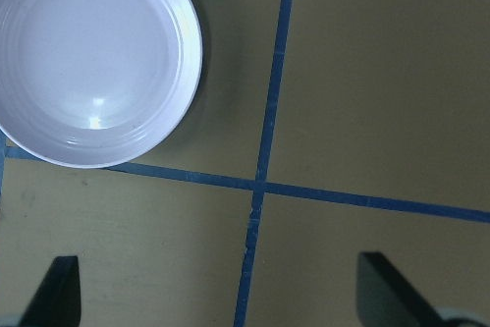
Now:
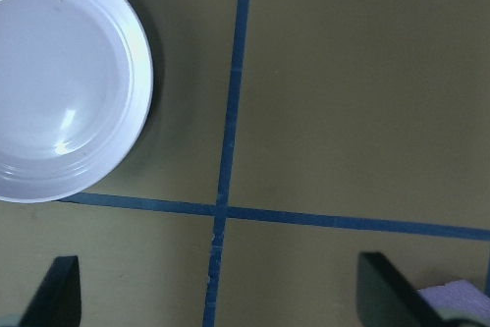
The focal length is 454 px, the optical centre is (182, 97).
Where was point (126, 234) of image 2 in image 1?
[169, 203]
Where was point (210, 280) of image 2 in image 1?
[247, 251]
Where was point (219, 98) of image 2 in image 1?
[262, 79]
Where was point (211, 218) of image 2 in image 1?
[250, 192]
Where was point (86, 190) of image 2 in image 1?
[134, 161]
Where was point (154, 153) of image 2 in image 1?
[198, 129]
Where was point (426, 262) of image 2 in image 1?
[455, 244]
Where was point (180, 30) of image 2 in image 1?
[227, 14]
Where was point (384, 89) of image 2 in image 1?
[421, 77]
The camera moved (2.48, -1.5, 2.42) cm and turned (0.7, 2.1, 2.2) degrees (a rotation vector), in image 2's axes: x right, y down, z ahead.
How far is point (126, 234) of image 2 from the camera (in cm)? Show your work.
In image 1: (169, 203)
Lens distortion: small
Without the rotation = (169, 203) rotated by (-0.7, -2.1, -2.2) degrees = (156, 210)
Shift in x = 156 - 126 = 30 px
Pixels from centre = 156 - 182 = -26 px
Depth = (focal length * move right - pixels from centre * move ahead) / shift = (454 * 2.48 - (-26) * 2.42) / 30 = (1125.92 - (-62.92)) / 30 = 1188.84 / 30 = 39.6 cm
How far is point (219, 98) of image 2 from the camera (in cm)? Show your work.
In image 1: (262, 79)
Lens distortion: small
Without the rotation = (262, 79) rotated by (-0.7, -2.1, -2.2) degrees = (244, 82)
Shift in x = 244 - 219 = 25 px
Pixels from centre = 244 - 182 = 62 px
Depth = (focal length * move right - pixels from centre * move ahead) / shift = (454 * 2.48 - 62 * 2.42) / 25 = (1125.92 - 150.04) / 25 = 975.88 / 25 = 39.0 cm
